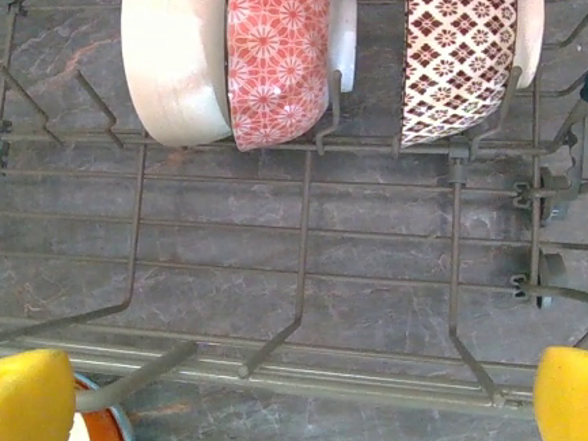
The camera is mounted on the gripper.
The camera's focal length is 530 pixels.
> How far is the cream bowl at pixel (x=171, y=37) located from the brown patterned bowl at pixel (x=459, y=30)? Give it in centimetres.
Straight line: 12.6 centimetres.
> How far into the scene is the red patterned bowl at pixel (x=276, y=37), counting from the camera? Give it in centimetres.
22.1 centimetres or so.
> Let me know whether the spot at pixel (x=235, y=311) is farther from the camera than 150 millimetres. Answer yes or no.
yes
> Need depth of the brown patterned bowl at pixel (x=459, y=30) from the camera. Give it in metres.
The camera is 0.207 metres from the brown patterned bowl at pixel (x=459, y=30).
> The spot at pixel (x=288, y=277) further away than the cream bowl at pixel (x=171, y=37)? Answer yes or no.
yes
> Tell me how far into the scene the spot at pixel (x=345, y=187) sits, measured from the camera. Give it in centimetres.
35.1 centimetres.
